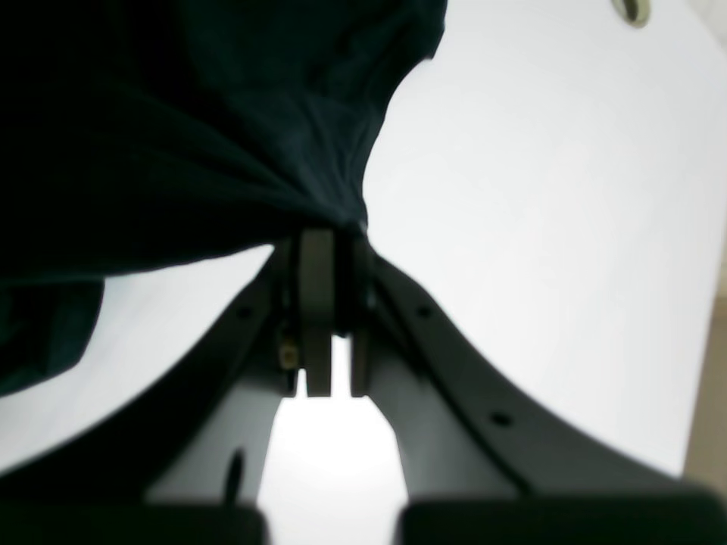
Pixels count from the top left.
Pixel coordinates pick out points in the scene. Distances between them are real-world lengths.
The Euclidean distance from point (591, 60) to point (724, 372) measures 168 centimetres.
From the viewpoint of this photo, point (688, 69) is 47 centimetres away.
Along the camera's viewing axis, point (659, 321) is 41 centimetres out.
